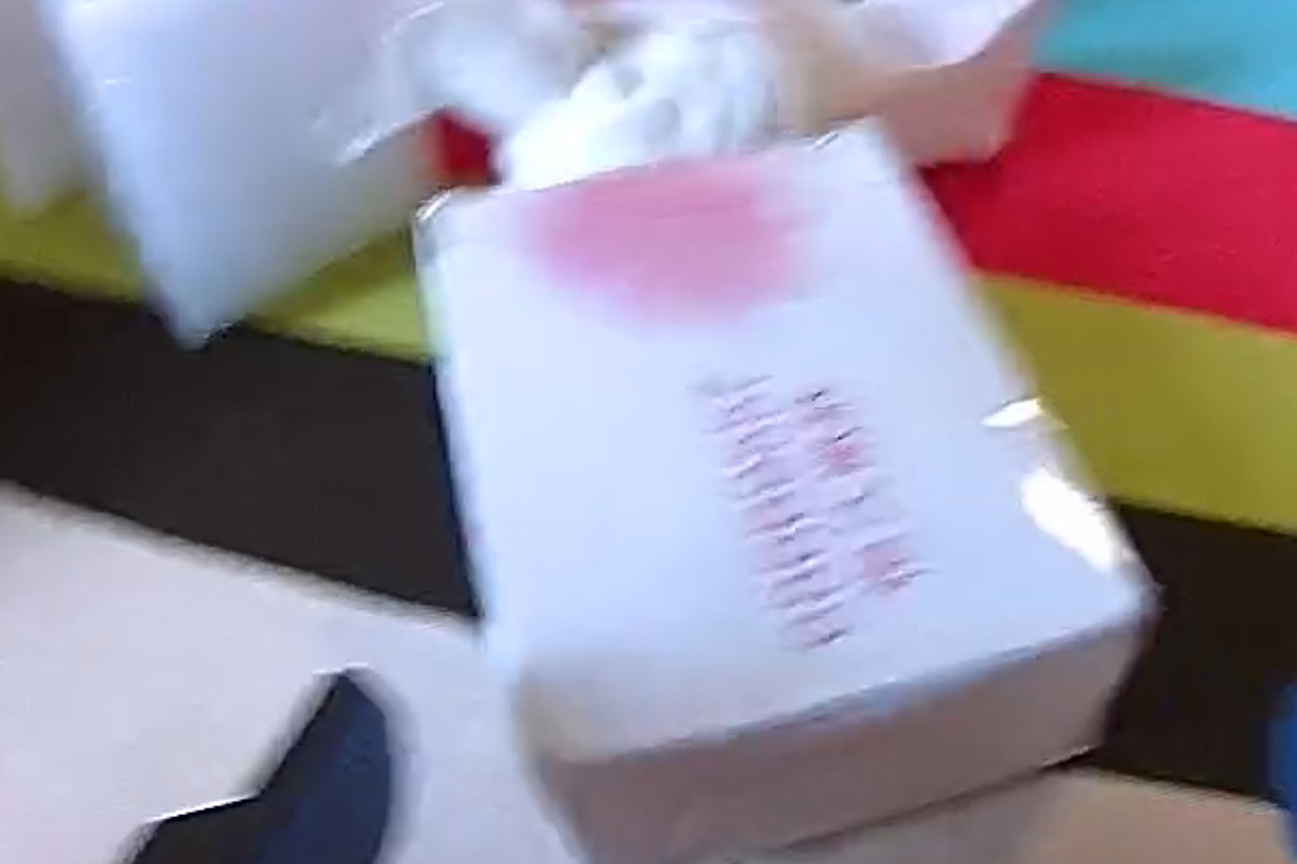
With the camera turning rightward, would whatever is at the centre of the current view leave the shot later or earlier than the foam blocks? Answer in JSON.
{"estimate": "later"}

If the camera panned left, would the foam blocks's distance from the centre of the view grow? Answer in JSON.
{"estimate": "no"}

